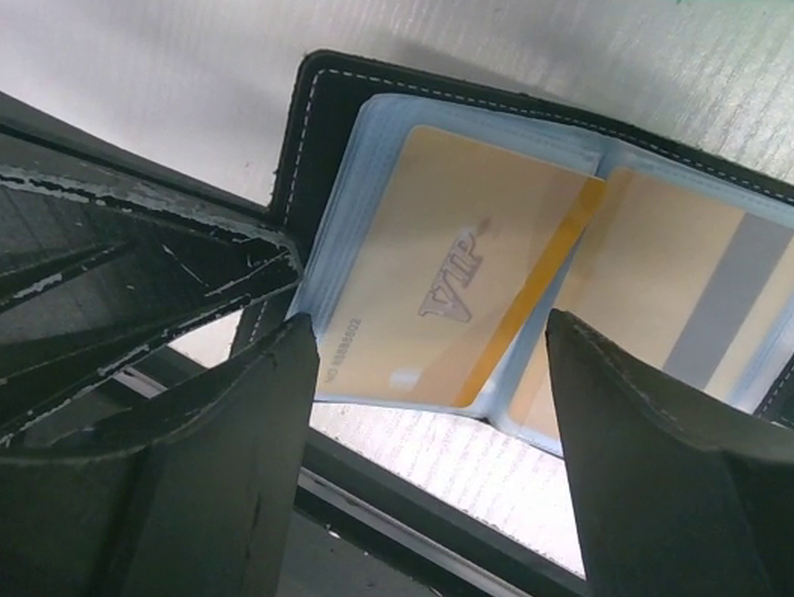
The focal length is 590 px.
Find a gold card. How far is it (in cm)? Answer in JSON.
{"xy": [437, 262], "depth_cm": 15.2}
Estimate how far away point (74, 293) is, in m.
0.111
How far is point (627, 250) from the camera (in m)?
0.165
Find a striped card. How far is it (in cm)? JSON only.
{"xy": [701, 307], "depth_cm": 16.8}
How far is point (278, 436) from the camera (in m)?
0.110
